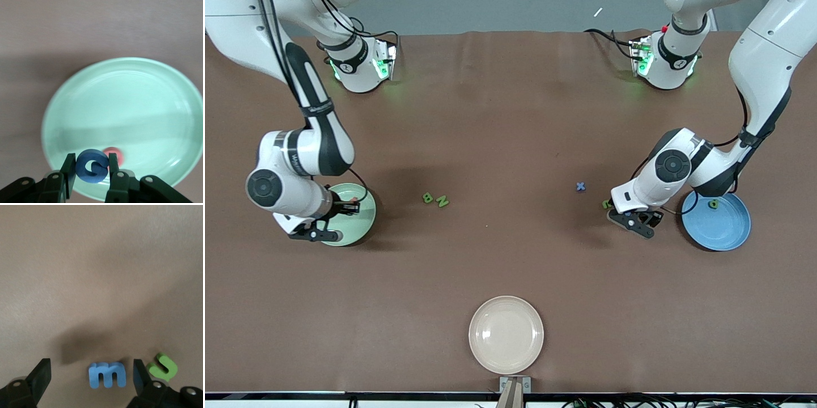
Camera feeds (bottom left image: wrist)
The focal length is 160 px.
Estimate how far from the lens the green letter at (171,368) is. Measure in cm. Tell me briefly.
The green letter at (171,368) has a depth from the camera of 16 centimetres.

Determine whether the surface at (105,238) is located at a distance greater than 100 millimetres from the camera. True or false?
true

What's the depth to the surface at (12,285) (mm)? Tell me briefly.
The surface at (12,285) is at a depth of 157 millimetres.

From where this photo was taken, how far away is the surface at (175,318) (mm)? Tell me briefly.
From where the picture was taken, the surface at (175,318) is about 159 millimetres away.

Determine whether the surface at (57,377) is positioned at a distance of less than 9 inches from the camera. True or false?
true

